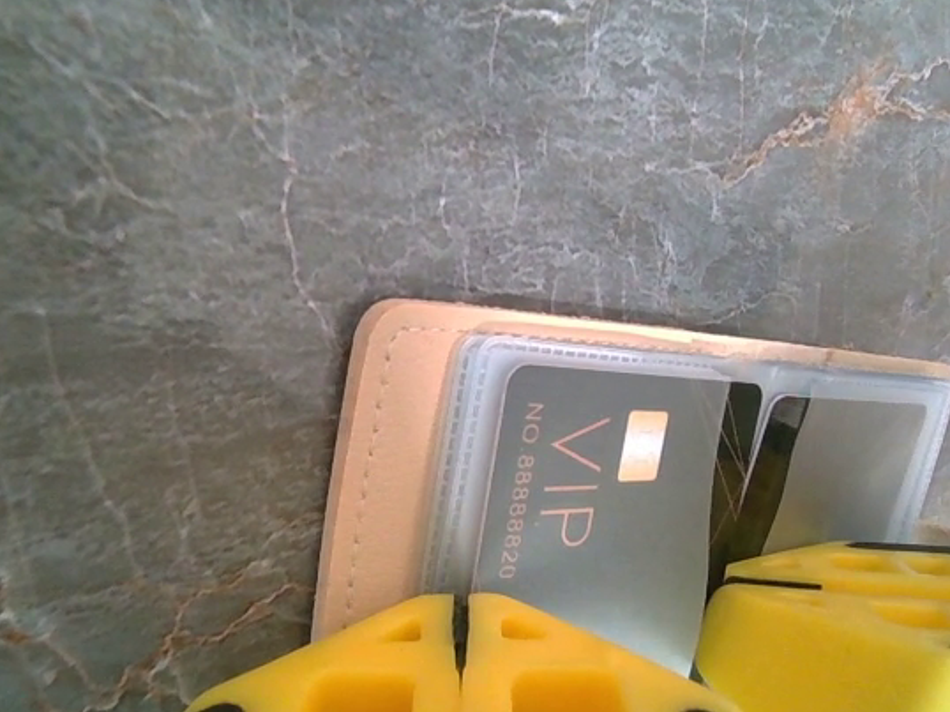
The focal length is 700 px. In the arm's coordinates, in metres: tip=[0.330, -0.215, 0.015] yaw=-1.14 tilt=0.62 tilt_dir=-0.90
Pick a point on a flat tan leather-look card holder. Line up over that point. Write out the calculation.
Flat tan leather-look card holder: pixel (375, 481)
Spot straight below the gripper: (430, 603)
Gap right in the picture ≈ -0.010 m
Gap up in the picture ≈ 0.024 m
Picture right, in the arm's axes = (cos(yaw), sin(yaw)) = (cos(-1.14), sin(-1.14)) = (0.418, -0.909)
Picture up, in the arm's axes = (-sin(yaw), cos(yaw)) = (0.909, 0.418)
Move = gap right · picture right + gap up · picture up = -0.010 · (0.418, -0.909) + 0.024 · (0.909, 0.418) = (0.018, 0.019) m
Target = tip + move = (0.330, -0.215) + (0.018, 0.019) = (0.348, -0.196) m
Distance to move = √(0.018² + 0.019²) = 0.026 m
Lined up before moving (within 0.02 m)? 0.026 ≥ 0.02, so no
